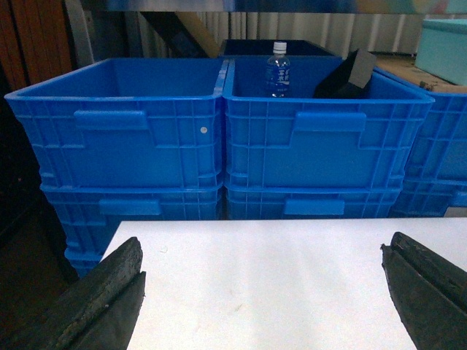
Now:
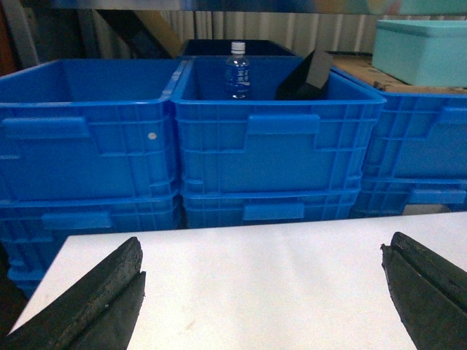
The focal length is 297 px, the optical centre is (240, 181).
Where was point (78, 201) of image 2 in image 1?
[132, 189]
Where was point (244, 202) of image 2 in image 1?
[285, 196]
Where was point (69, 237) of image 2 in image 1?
[122, 222]
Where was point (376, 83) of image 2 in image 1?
[422, 83]
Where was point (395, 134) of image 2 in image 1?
[441, 135]
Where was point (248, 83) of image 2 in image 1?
[288, 82]
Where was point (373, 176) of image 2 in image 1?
[416, 176]
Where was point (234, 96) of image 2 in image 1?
[273, 95]
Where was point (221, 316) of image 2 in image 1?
[267, 301]
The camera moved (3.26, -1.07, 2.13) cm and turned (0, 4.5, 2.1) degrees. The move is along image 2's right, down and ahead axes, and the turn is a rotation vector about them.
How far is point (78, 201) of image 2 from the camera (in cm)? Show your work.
Same point in image 1: (132, 189)
Lens distortion: small
Without the rotation = (132, 189) rotated by (0, -4.5, -2.1) degrees = (105, 194)
Shift in x = 105 - 78 = 27 px
Pixels from centre = 105 - 240 = -135 px
Depth = (focal length * move right - pixels from centre * move ahead) / shift = (297 * 3.26 - (-135) * 2.13) / 27 = (968.22 - (-287.55)) / 27 = 1255.77 / 27 = 46.5 cm
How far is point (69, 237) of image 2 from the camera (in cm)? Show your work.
Same point in image 1: (122, 222)
Lens distortion: small
Without the rotation = (122, 222) rotated by (0, -4.5, -2.1) degrees = (96, 228)
Shift in x = 96 - 69 = 27 px
Pixels from centre = 96 - 240 = -144 px
Depth = (focal length * move right - pixels from centre * move ahead) / shift = (297 * 3.26 - (-144) * 2.13) / 27 = (968.22 - (-306.72)) / 27 = 1274.94 / 27 = 47.2 cm
